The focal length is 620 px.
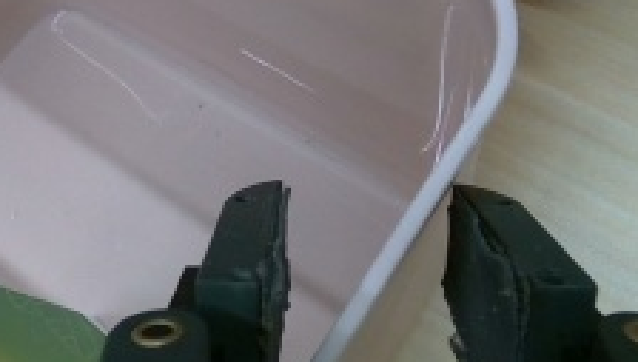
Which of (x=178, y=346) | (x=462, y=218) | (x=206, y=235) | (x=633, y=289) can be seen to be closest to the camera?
(x=178, y=346)

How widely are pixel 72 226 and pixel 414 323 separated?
13.2cm

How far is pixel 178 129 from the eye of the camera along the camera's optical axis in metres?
0.242

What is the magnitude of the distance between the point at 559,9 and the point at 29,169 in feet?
0.710

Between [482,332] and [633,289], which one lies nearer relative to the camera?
[482,332]

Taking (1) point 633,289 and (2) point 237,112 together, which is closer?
(1) point 633,289

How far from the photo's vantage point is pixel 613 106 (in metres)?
0.220

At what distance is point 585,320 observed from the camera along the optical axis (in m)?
0.071

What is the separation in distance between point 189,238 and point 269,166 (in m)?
0.039

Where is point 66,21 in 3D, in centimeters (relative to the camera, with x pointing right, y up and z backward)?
(-11.0, 7.0, -27.0)

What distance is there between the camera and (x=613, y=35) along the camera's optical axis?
0.756 ft

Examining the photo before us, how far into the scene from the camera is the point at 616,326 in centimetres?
7.0

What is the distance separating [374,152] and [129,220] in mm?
95

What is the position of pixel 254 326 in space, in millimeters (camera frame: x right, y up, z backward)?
(-8, -17, -74)

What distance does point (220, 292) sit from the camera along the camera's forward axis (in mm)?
73

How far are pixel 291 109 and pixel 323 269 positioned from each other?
0.060 meters

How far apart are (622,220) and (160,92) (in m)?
0.177

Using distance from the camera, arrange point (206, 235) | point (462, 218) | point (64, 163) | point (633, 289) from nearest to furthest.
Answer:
point (462, 218) → point (633, 289) → point (206, 235) → point (64, 163)

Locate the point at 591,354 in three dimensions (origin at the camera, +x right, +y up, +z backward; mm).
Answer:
(30, -19, -69)

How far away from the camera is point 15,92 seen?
261 millimetres

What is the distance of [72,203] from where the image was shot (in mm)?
238

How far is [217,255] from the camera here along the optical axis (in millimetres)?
80

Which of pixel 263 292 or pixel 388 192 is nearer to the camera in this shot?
pixel 263 292
